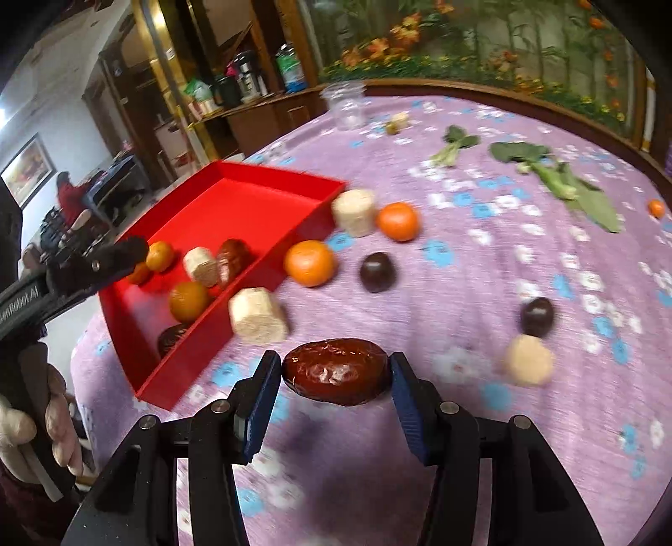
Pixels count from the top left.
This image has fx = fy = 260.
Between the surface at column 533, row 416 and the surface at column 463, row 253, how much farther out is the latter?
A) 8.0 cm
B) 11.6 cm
A) 8.0 cm
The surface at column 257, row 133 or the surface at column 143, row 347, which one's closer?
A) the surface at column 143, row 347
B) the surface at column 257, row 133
A) the surface at column 143, row 347
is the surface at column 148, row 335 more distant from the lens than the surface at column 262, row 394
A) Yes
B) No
A) Yes
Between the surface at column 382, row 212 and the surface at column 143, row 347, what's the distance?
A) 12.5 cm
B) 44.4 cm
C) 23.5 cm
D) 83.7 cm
C) 23.5 cm
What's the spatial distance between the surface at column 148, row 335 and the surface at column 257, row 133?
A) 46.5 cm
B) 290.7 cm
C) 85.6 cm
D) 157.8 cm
D) 157.8 cm
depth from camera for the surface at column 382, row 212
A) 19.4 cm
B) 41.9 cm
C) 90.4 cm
A) 19.4 cm
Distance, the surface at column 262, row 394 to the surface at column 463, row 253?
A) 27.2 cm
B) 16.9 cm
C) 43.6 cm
B) 16.9 cm
